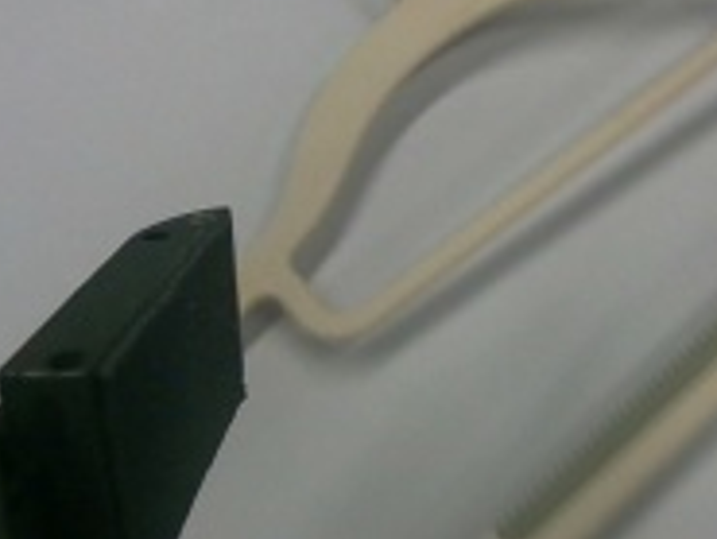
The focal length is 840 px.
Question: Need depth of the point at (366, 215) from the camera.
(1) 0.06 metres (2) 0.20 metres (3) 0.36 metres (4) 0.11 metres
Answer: 2

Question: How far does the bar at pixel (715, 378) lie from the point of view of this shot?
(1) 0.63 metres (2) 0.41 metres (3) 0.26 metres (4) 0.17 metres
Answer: 4

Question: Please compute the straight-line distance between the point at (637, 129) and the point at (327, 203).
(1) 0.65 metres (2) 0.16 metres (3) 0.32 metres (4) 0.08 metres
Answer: 4

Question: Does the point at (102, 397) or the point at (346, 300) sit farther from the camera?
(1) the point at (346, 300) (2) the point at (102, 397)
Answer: 1

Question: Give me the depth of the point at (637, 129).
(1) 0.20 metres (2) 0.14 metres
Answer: 1

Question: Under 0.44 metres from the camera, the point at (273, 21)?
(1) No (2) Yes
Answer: 2

